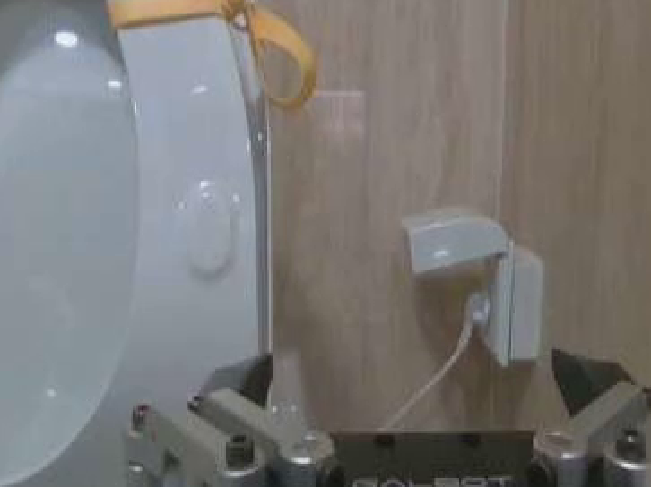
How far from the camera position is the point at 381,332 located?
76.2cm

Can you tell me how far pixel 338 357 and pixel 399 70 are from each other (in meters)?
0.29

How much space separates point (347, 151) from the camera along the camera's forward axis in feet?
2.49

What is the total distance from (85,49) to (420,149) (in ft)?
1.39

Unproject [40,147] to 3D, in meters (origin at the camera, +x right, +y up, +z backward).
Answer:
(-0.224, 0.058, -0.480)

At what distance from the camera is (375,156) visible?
760mm

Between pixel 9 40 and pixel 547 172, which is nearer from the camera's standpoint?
pixel 9 40

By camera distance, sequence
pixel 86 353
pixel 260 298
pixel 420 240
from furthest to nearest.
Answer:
pixel 420 240 > pixel 86 353 > pixel 260 298

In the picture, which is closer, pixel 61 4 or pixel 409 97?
pixel 61 4

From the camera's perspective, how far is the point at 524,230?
29.16 inches

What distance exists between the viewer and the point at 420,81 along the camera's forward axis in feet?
2.49

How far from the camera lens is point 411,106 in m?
0.76

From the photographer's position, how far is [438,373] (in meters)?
0.75

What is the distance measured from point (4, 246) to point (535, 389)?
0.60 m

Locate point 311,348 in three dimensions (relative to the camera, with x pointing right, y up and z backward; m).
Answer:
(-0.016, -0.101, -0.765)

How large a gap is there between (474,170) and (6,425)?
55.5 cm

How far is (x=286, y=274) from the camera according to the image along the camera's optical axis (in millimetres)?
758

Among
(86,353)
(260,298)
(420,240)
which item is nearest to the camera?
(260,298)

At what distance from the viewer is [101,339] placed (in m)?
0.47

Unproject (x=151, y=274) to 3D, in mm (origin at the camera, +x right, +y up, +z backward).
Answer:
(-111, -14, -389)

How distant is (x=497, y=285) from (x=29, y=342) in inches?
18.35

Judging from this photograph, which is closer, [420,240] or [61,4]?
[61,4]

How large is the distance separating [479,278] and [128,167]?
451mm
